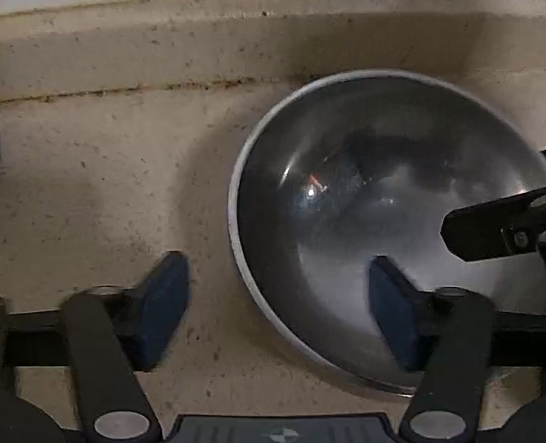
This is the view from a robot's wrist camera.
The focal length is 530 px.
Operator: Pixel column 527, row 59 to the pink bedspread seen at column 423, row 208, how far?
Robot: There isn't a pink bedspread in this view.
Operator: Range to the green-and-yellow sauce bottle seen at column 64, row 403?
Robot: I can't tell, because I don't see any green-and-yellow sauce bottle.
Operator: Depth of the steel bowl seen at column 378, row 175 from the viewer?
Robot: 0.196 m
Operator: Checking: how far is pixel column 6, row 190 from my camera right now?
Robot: 0.213 m
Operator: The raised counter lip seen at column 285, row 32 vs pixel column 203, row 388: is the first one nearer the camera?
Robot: No
